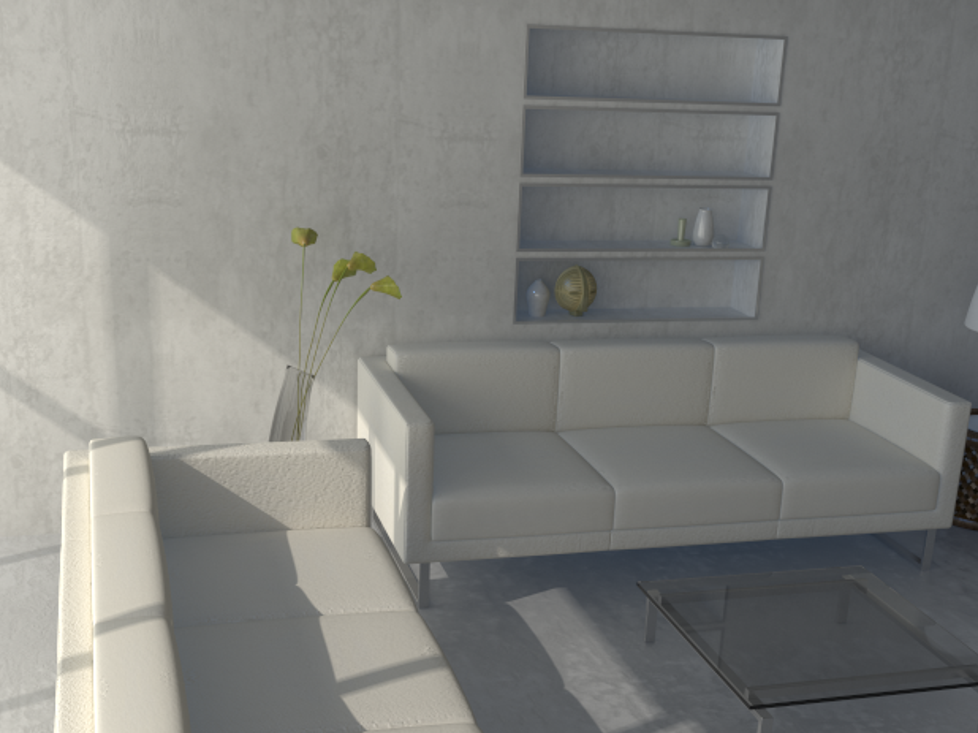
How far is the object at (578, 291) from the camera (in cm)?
502.4
